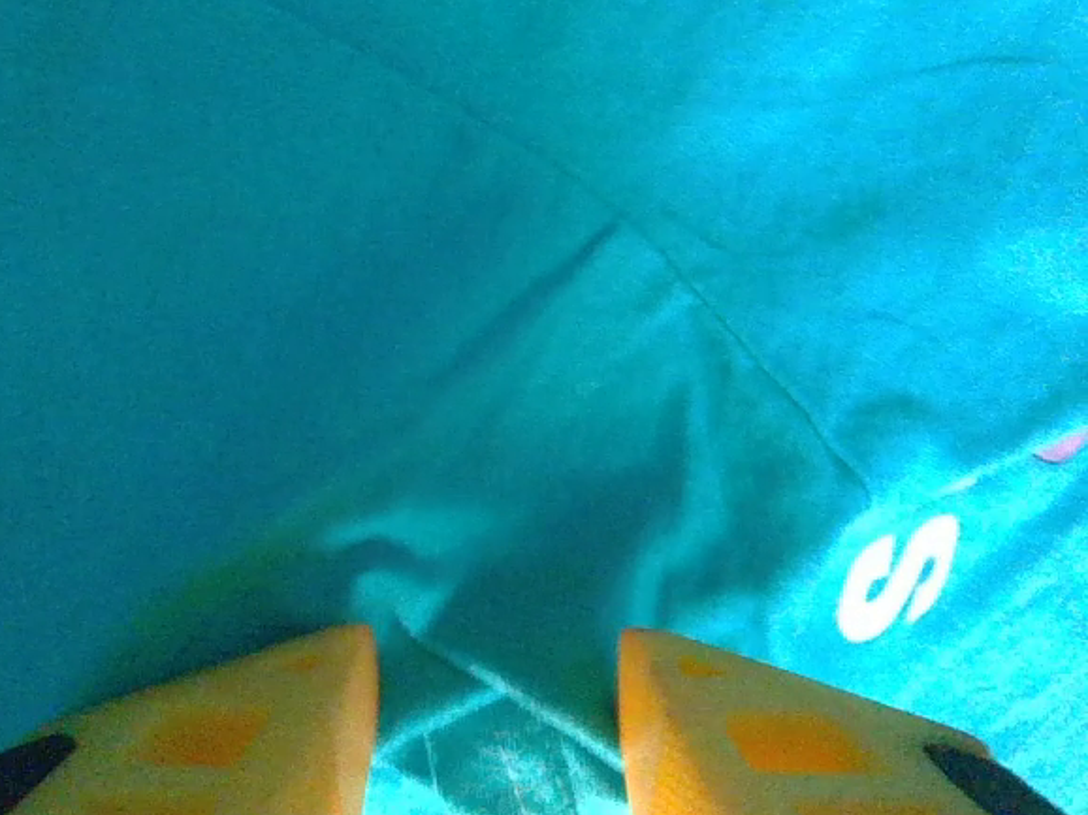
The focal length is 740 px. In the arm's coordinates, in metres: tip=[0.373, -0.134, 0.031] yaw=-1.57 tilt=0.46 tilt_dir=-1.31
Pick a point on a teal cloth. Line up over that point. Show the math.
Teal cloth: at (505, 309)
Going straight down, the gripper lands at: (460, 615)
Error right in the image ≈ 0.008 m
Error up in the image ≈ 0.042 m
Image right, in the arm's axes = (cos(yaw), sin(yaw)) = (cos(-1.57), sin(-1.57)) = (0.001, -1.000)
Image up, in the arm's axes = (-sin(yaw), cos(yaw)) = (1.000, 0.001)
Move = error right * image right + error up * image up = 0.008 * (0.001, -1.000) + 0.042 * (1.000, 0.001) = (0.042, -0.008) m
Target = tip + move = (0.373, -0.134) + (0.042, -0.008) = (0.415, -0.142) m
Distance to move = sqrt(0.042^2 + (-0.008)^2) = 0.043 m
Already lined up (within 0.02 m)? 0.043 >= 0.02, so no
